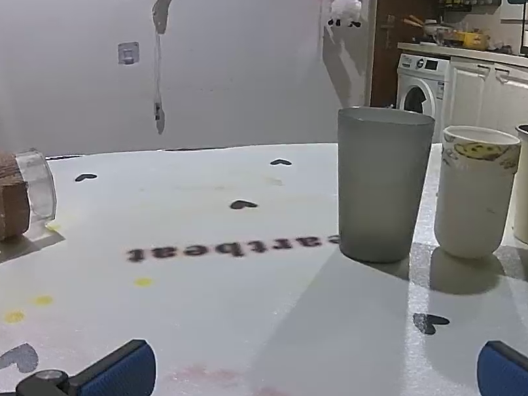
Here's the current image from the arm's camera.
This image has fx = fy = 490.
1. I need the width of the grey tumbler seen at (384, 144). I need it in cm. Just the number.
6.5
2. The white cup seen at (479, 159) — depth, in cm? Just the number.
35.5
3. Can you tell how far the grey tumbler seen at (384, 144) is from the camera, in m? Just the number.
0.343
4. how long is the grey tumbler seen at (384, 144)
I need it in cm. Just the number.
12.7
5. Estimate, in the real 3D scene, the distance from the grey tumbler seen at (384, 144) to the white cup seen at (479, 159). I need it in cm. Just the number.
7.7
